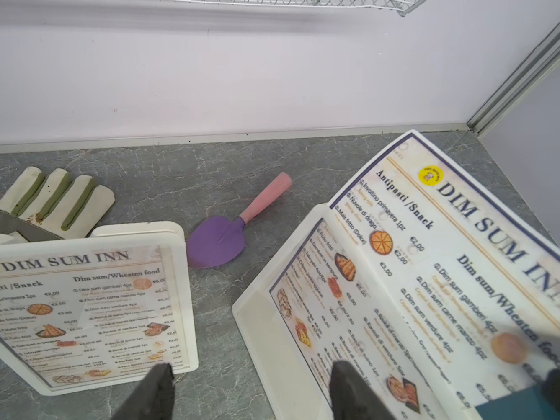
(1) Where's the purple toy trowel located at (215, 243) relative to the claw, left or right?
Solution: left
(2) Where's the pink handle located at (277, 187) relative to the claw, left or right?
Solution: right
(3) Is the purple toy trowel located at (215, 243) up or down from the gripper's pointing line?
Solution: down
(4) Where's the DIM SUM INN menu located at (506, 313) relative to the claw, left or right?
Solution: right
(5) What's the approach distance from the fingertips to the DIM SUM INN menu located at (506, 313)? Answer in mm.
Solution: 41 mm
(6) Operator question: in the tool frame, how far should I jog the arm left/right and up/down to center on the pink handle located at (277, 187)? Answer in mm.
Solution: 52 mm right, 77 mm down
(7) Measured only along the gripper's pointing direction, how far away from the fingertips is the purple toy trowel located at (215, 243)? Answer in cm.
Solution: 30.3 cm
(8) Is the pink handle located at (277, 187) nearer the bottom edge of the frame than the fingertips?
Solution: no
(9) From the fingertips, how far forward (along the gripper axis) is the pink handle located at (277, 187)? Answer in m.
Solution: 0.372 m
